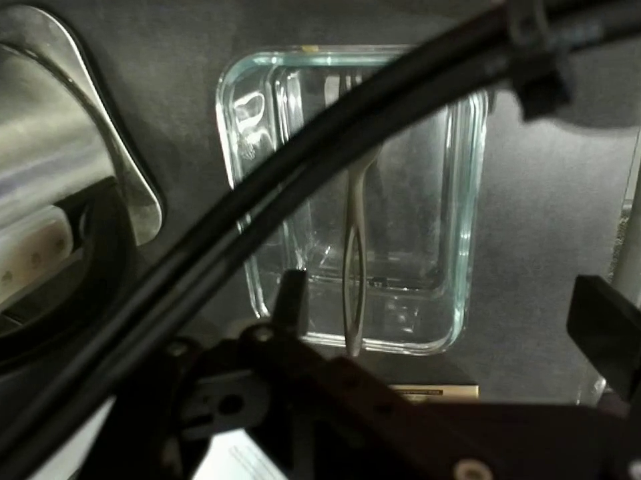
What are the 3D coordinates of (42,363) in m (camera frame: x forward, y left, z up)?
(0.192, 0.104, -0.046)

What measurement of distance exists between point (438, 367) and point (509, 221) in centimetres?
13.0

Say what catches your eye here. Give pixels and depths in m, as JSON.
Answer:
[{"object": "silver spoon", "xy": [356, 189], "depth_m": 0.302}]

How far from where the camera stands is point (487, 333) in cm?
33.6

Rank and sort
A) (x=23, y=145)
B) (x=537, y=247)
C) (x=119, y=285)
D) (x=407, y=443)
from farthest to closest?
(x=537, y=247)
(x=23, y=145)
(x=119, y=285)
(x=407, y=443)

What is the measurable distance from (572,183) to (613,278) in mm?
158

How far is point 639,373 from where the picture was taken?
0.395 feet

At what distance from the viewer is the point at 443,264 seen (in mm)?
316

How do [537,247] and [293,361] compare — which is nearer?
[293,361]

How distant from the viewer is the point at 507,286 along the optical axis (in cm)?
31.4

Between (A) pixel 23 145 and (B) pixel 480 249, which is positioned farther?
(B) pixel 480 249

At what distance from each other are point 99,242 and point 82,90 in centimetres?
10.6

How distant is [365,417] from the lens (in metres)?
0.081

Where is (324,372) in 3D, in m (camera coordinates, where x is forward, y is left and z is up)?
(0.093, -0.001, -0.025)

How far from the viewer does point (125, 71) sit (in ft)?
1.039

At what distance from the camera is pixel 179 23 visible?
291 mm

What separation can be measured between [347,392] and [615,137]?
240 millimetres

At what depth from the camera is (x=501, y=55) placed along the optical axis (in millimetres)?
89
